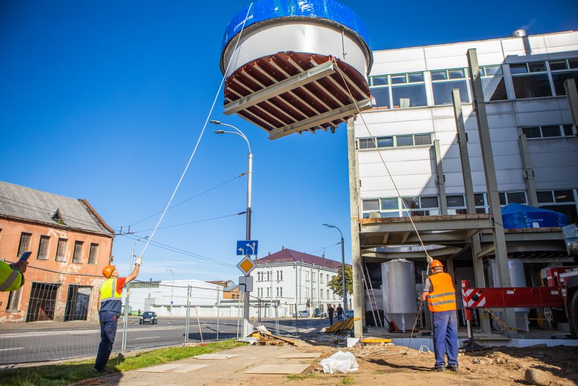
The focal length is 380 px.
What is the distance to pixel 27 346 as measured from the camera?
11.0 metres

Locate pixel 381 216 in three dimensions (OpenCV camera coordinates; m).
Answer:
(5.09, 1.29, 21.05)

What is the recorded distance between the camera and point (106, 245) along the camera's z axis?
3569cm

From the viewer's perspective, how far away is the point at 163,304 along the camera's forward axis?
18.9 metres

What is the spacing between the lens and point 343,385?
5.10m

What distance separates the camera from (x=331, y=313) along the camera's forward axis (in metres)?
30.1

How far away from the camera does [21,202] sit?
103 feet

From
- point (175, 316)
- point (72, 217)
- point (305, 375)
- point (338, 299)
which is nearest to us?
point (305, 375)

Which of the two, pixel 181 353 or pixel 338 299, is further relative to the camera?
pixel 338 299

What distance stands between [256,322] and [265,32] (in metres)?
26.8

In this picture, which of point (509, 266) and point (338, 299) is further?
point (338, 299)

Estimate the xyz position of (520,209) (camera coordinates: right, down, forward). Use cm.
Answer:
(1008, 72, 1666)

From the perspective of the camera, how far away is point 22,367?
6.83m

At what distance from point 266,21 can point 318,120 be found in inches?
114

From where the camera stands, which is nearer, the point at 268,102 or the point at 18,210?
the point at 268,102

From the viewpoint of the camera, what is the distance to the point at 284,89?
8109 mm

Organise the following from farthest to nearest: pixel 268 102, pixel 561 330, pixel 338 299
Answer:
1. pixel 338 299
2. pixel 561 330
3. pixel 268 102

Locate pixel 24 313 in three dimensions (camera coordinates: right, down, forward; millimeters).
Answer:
(-15266, 6967, 22109)

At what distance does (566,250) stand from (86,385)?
1564cm

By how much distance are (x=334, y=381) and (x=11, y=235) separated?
1244 inches

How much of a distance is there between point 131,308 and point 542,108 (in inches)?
929

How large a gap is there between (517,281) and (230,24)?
1322 centimetres

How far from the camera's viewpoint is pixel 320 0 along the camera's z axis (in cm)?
747
